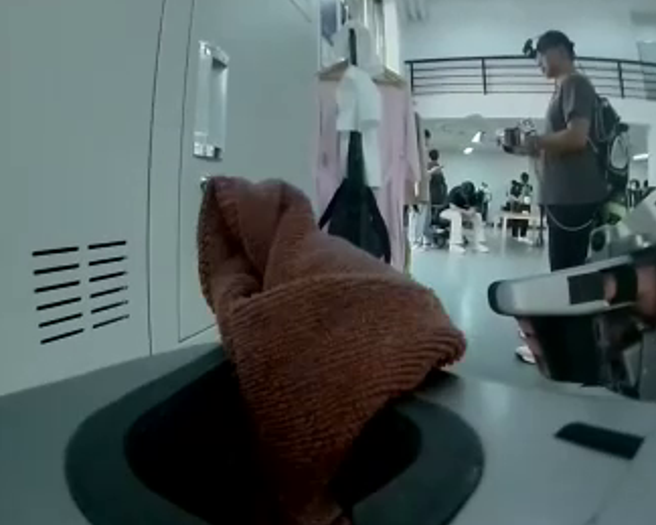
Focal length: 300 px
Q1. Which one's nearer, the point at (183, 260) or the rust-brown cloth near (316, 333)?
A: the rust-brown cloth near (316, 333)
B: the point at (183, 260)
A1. A

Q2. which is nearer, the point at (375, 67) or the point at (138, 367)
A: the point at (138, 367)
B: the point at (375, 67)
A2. A

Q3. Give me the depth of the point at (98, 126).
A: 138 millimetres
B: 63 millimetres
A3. A

